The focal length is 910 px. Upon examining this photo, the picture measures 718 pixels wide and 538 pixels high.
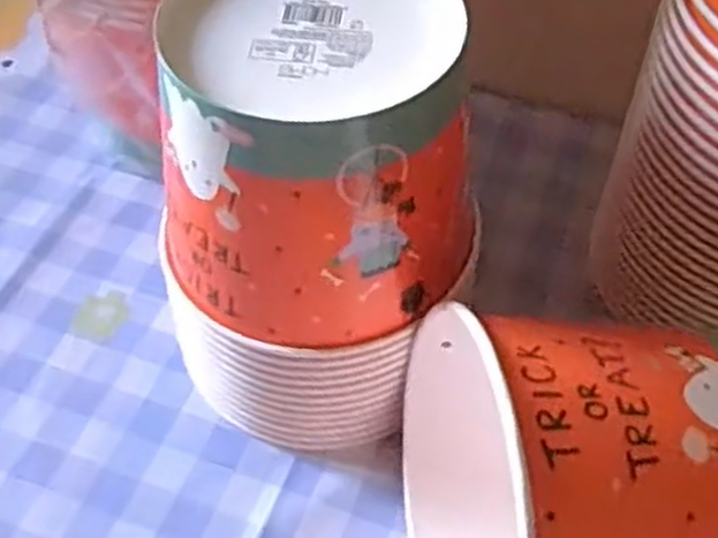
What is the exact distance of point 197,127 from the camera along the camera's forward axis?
0.364 meters

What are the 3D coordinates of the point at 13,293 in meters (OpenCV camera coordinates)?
(-0.207, 0.011, 0.563)

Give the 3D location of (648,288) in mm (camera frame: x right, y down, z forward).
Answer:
(166, 9, 520)

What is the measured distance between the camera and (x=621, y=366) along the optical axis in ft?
1.174

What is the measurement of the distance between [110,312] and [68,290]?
32 mm

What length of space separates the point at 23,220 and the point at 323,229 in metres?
0.302

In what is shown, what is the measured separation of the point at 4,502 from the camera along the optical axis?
1.595ft

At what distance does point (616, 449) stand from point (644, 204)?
0.212 meters

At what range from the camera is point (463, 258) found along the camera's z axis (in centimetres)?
45.9

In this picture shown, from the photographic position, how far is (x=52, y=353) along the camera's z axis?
0.540m

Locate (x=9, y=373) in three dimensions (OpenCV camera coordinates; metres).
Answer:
(-0.194, 0.055, 0.532)

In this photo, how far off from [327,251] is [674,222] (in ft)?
0.688

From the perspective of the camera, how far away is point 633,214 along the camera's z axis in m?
0.519

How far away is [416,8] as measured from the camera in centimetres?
38.9

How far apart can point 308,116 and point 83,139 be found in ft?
1.145

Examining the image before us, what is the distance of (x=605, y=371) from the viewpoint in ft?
1.159

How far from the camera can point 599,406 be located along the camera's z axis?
0.341m
